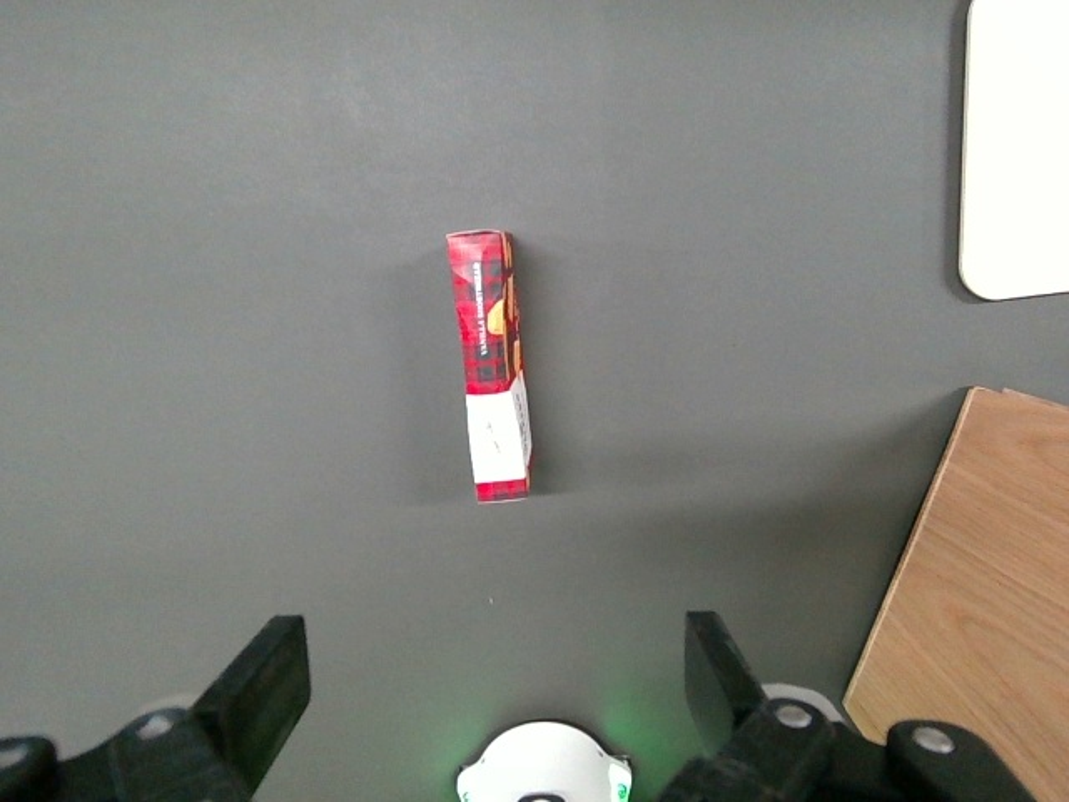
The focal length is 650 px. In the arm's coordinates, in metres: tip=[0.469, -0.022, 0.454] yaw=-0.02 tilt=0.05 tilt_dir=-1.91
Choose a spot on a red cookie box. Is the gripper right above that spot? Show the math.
Red cookie box: at (491, 368)
Where the gripper would land: (530, 364)
Gap right in the image ≈ -0.027 m
Gap up in the image ≈ 0.012 m
Image right, in the arm's axes = (cos(yaw), sin(yaw)) = (cos(-0.02), sin(-0.02)) = (1.000, -0.020)
Image up, in the arm's axes = (-sin(yaw), cos(yaw)) = (0.020, 1.000)
Move = gap right × image right + gap up × image up = -0.027 × (1.000, -0.020) + 0.012 × (0.020, 1.000) = (-0.027, 0.013) m
Target = tip + move = (0.469, -0.022) + (-0.027, 0.013) = (0.442, -0.009) m
Distance to move = √((-0.027)² + 0.013²) = 0.030 m
Lined up (within 0.02 m)? 0.030 ≥ 0.02, so no
